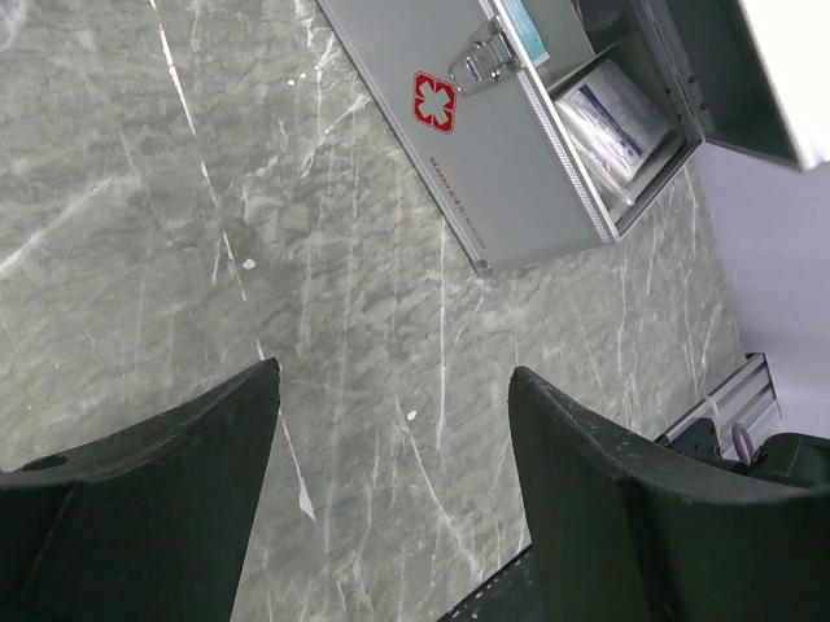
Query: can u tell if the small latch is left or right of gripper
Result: Right.
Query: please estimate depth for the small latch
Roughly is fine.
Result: 11 in.
